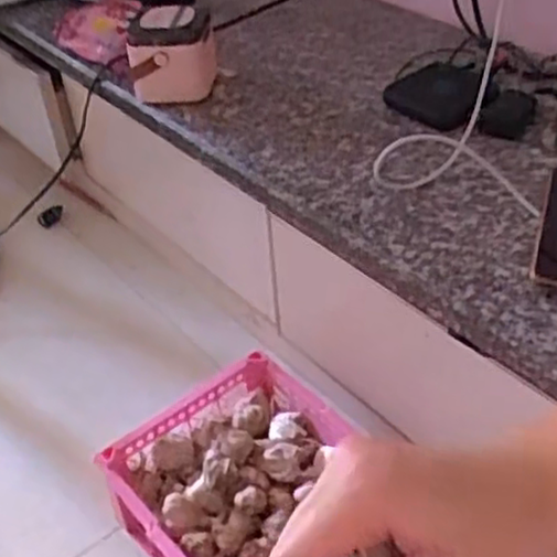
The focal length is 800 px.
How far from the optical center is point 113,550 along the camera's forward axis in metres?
0.868

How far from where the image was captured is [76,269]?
123.6cm

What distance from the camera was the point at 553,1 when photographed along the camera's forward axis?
89.9 cm

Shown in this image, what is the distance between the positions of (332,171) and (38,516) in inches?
20.30

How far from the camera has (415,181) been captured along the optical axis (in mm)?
808

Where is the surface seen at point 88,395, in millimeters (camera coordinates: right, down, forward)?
(-253, 156, 1059)

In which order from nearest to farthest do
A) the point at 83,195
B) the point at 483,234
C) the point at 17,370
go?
the point at 483,234
the point at 17,370
the point at 83,195

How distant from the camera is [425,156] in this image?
0.834 meters

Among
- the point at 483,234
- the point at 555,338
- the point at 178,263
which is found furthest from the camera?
the point at 178,263

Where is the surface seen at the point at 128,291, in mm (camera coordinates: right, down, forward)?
(-223, 20, 1183)

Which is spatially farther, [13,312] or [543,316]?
[13,312]

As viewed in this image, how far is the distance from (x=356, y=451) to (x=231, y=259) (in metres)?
0.740

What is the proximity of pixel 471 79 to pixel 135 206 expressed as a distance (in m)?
0.548

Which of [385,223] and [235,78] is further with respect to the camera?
[235,78]

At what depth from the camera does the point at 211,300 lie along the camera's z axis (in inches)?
45.51

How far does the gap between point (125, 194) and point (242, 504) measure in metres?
0.633

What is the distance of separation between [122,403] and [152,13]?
1.623 feet

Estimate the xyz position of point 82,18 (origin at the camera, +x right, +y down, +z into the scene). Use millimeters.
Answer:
(-272, -361, 1101)

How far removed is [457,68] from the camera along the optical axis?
94.2 centimetres

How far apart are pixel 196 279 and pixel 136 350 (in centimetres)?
15.4

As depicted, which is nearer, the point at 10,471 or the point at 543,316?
the point at 543,316

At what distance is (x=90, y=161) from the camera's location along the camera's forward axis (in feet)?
4.180

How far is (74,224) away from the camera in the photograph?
1.345 m
